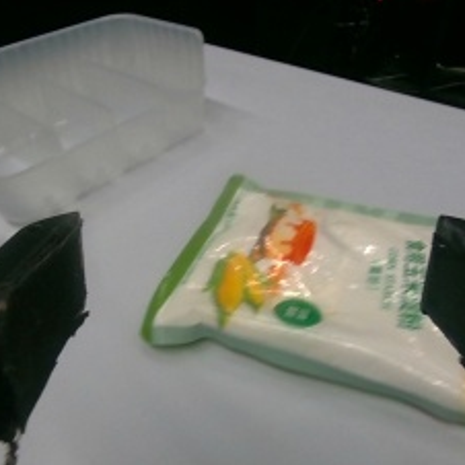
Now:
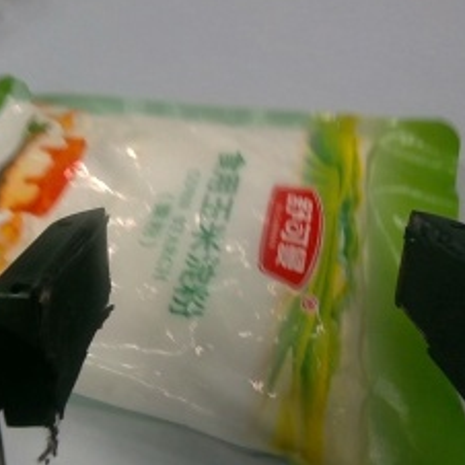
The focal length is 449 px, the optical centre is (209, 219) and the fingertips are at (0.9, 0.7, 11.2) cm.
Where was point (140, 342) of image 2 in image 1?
[386, 340]
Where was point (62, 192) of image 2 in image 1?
[309, 252]
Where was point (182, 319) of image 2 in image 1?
[409, 331]
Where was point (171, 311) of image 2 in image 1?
[400, 326]
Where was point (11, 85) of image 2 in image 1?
[242, 181]
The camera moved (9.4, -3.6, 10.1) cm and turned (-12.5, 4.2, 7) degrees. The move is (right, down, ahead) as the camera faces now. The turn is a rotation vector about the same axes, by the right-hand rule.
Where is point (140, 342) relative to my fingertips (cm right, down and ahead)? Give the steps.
Same point in image 1: (386, 340)
Lens distortion: small
Without the rotation = (386, 340) rotated by (12.5, -4.2, -7) degrees = (351, 219)
Parallax in x = 351 - 140 = 211 px
Pixels from centre = 351 - 209 = 142 px
Depth = (focal length * move right - pixels from centre * move ahead) / parallax = (449 * 9.4 - 142 * 10.1) / 211 = (4220.6 - 1434.2) / 211 = 2786.4 / 211 = 13.2 cm
Right of the camera = (x - centre x) * depth / focal length = (140 - 209) * 13.2 / 449 = -2.0 cm
Down from the camera = (y - centre y) * depth / focal length = (342 - 219) * 13.2 / 449 = 3.6 cm
Offset = (right, down, depth) - fingertips = (-2.0, 3.6, 13.2) - (0.9, 0.7, 11.2) = (-2.9, 2.9, 2.0) cm
Between the fingers? no
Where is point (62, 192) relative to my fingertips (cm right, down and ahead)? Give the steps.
Same point in image 1: (309, 252)
Lens distortion: small
Without the rotation = (309, 252) rotated by (12.5, -4.2, -7) degrees = (273, 143)
Parallax in x = 273 - 62 = 211 px
Pixels from centre = 273 - 209 = 64 px
Depth = (focal length * move right - pixels from centre * move ahead) / parallax = (449 * 9.4 - 64 * 10.1) / 211 = (4220.6 - 646.4) / 211 = 3574.2 / 211 = 16.9 cm
Right of the camera = (x - centre x) * depth / focal length = (62 - 209) * 16.9 / 449 = -5.5 cm
Down from the camera = (y - centre y) * depth / focal length = (192 - 219) * 16.9 / 449 = -1.0 cm
Offset = (right, down, depth) - fingertips = (-5.5, -1.0, 16.9) - (0.9, 0.7, 11.2) = (-6.4, -1.7, 5.7) cm
Between the fingers? no
